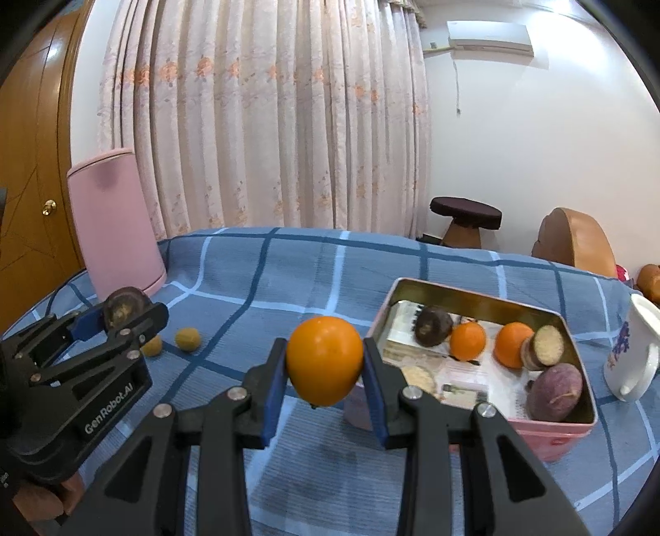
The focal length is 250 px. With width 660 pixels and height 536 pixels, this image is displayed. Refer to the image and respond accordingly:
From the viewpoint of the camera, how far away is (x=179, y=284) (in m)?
0.342

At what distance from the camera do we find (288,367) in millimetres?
103

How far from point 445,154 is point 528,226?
1051mm

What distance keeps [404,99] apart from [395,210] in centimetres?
98.8

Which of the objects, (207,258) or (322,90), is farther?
(322,90)

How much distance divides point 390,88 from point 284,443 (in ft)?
7.005

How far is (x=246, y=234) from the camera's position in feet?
1.180

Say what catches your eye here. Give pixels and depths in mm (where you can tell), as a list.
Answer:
- pink tin box (556, 437)
- white mug (630, 351)
- smooth orange fruit (324, 359): 96 mm
- dark round fruit (433, 326): 216 mm
- pale round slice (417, 375): 161 mm

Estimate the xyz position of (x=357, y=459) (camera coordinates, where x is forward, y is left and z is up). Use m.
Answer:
(0.137, -0.024, -0.118)

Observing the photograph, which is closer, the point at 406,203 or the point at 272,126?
the point at 272,126

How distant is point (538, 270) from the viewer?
24.6 cm

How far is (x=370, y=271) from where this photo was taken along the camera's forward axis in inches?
11.76

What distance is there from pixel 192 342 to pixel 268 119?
1.129m

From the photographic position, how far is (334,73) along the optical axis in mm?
1071

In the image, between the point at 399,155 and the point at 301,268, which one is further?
the point at 399,155

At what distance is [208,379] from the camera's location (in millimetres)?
199

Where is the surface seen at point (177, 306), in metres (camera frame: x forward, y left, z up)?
(0.296, 0.191, -0.032)

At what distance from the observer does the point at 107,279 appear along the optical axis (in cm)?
27.0
